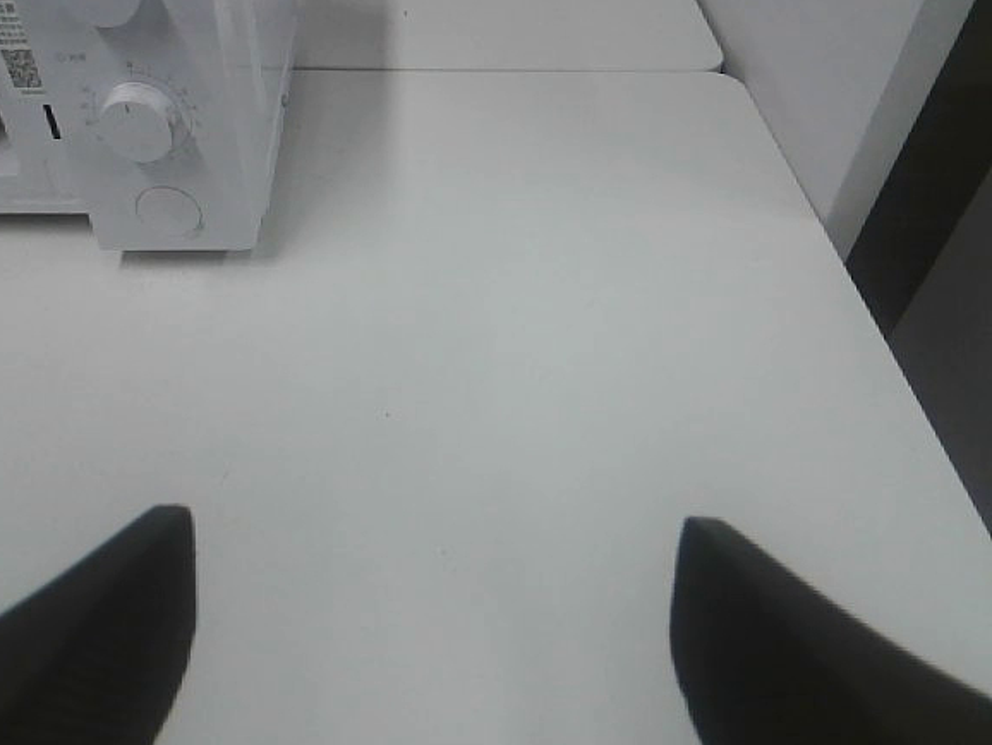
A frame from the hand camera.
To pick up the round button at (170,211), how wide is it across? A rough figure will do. about 3 cm
